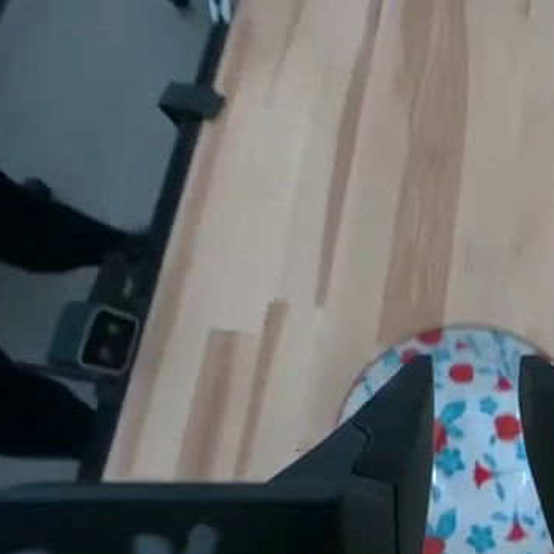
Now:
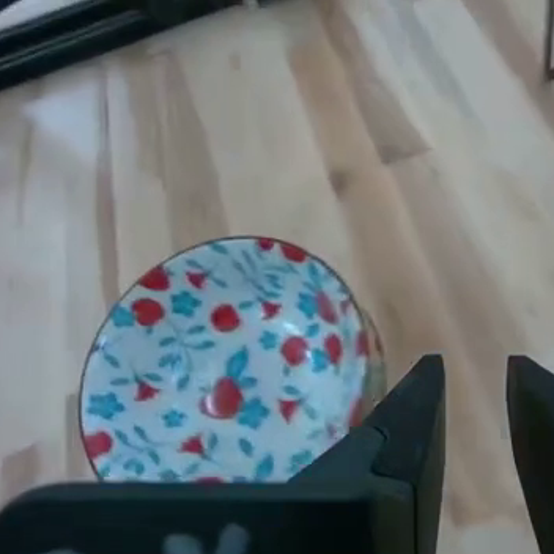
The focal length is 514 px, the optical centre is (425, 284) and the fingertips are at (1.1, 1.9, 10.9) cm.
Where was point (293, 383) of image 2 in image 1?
[495, 455]
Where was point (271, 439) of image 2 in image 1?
[458, 495]
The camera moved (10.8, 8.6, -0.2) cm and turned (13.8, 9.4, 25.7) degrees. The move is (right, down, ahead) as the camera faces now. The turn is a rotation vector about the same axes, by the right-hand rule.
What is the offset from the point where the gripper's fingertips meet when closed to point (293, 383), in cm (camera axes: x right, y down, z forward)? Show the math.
Same point in image 1: (495, 455)
Lens distortion: small
Without the rotation = (495, 455) rotated by (-13.8, -9.4, -25.7) degrees = (518, 563)
Parallax in x = 518 - 293 = 225 px
Pixels from centre = 518 - 425 = 93 px
Depth = (focal length * move right - pixels from centre * move ahead) / parallax = (514 * 10.8 - 93 * (-0.2)) / 225 = (5551.2 - (-18.6)) / 225 = 5569.8 / 225 = 24.8 cm
Right of the camera = (x - centre x) * depth / focal length = (293 - 425) * 24.8 / 514 = -6.4 cm
Down from the camera = (y - centre y) * depth / focal length = (383 - 284) * 24.8 / 514 = 4.8 cm
From the fingertips = (right, down, depth) - fingertips = (-6.4, 4.8, 24.8) - (1.1, 1.9, 10.9) = (-7.5, 2.9, 13.9) cm
Between the fingers? no
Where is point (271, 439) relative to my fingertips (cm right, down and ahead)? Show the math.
Same point in image 1: (458, 495)
Lens distortion: small
Without the rotation = (458, 495) rotated by (-13.8, -9.4, -25.7) degrees = (504, 628)
Parallax in x = 504 - 271 = 233 px
Pixels from centre = 504 - 425 = 79 px
Depth = (focal length * move right - pixels from centre * move ahead) / parallax = (514 * 10.8 - 79 * (-0.2)) / 233 = (5551.2 - (-15.8)) / 233 = 5567 / 233 = 23.9 cm
Right of the camera = (x - centre x) * depth / focal length = (271 - 425) * 23.9 / 514 = -7.2 cm
Down from the camera = (y - centre y) * depth / focal length = (439 - 284) * 23.9 / 514 = 7.2 cm
From the fingertips = (right, down, depth) - fingertips = (-7.2, 7.2, 23.9) - (1.1, 1.9, 10.9) = (-8.3, 5.3, 13.0) cm
Between the fingers? no
